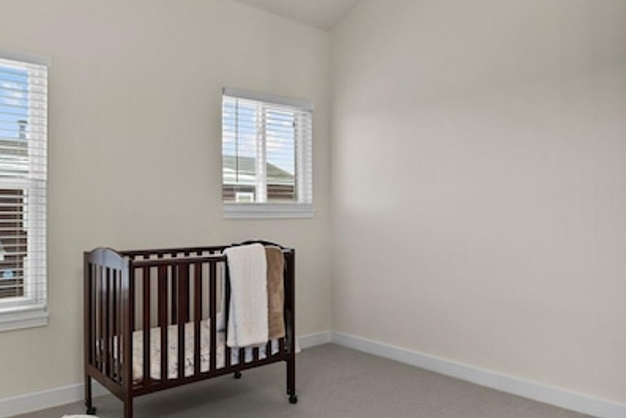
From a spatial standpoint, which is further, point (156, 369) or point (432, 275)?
point (432, 275)

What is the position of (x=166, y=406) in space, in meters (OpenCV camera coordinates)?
(-0.78, 1.05, 2.76)

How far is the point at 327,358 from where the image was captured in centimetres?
365

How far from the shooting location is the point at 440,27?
11.1 ft

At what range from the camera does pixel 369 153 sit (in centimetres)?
383

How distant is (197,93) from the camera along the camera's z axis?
10.9 feet

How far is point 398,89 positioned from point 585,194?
141cm

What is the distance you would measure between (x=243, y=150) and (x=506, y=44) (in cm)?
176

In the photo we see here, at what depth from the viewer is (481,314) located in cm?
320

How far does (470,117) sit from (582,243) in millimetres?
966

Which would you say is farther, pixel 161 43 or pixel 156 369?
pixel 161 43

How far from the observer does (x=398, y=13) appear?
3630mm

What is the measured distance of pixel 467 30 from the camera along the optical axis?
326cm

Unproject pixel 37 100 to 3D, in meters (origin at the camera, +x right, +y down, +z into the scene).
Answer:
(-1.44, -0.57, 2.69)

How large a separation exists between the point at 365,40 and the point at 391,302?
1884mm

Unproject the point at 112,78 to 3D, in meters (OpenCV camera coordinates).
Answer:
(-1.14, -0.74, 2.95)

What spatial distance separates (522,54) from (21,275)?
2.96 metres

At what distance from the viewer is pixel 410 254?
3.59m

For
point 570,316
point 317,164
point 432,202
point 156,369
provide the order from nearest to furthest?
1. point 156,369
2. point 570,316
3. point 432,202
4. point 317,164

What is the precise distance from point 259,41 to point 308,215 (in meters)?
1.30

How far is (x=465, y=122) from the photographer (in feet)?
10.7

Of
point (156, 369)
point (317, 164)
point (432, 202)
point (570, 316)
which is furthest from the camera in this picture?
point (317, 164)
